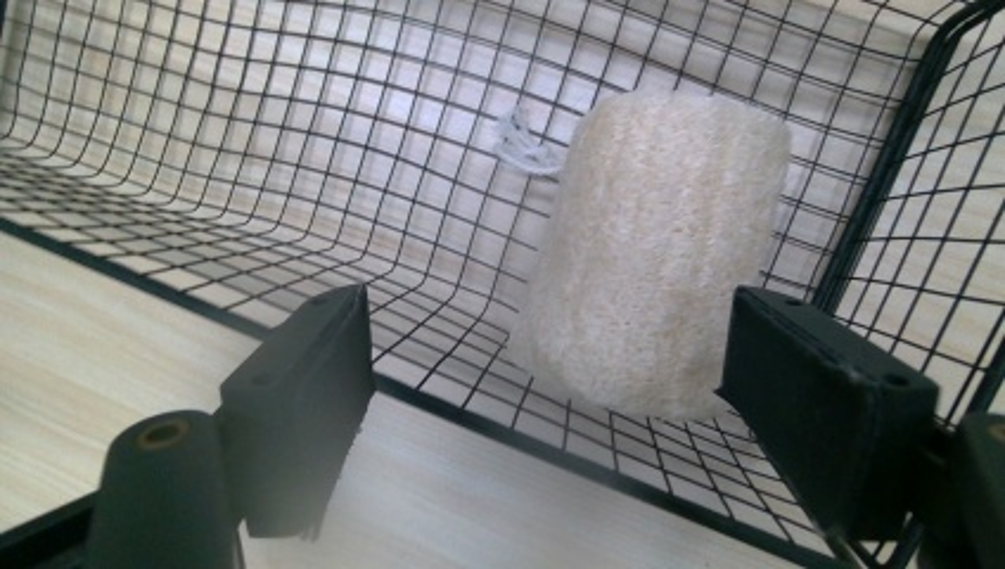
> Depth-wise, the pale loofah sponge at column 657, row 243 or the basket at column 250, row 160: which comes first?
The pale loofah sponge.
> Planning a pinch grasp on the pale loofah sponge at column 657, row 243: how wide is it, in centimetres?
~5.2 centimetres.
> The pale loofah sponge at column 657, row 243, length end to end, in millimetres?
~77 millimetres.
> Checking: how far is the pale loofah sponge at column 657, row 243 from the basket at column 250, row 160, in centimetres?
~17.4 centimetres.
